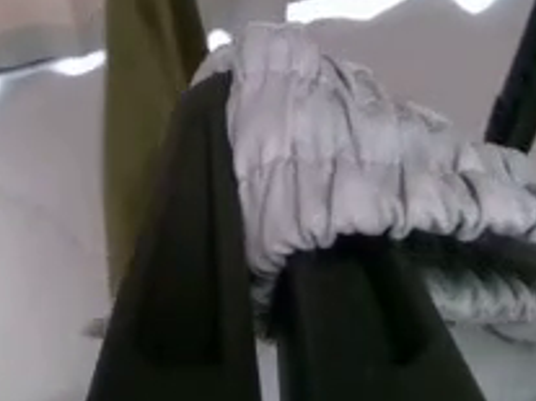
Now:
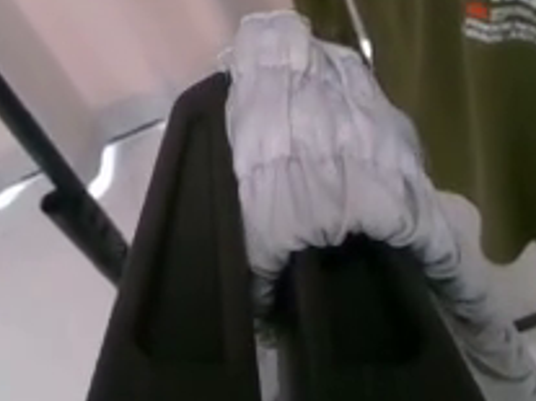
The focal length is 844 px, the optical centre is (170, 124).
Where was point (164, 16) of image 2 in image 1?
out of view
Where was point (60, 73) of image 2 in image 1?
out of view
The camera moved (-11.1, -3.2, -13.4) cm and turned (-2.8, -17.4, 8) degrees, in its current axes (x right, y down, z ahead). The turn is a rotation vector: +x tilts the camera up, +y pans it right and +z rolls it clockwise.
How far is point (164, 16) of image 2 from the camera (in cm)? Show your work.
Match in image 1: out of view, so can't triangulate
Depth by eye ~ 152.1 cm
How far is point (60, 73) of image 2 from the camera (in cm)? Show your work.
Match in image 1: out of view, so can't triangulate
Depth by eye ~ 156.6 cm
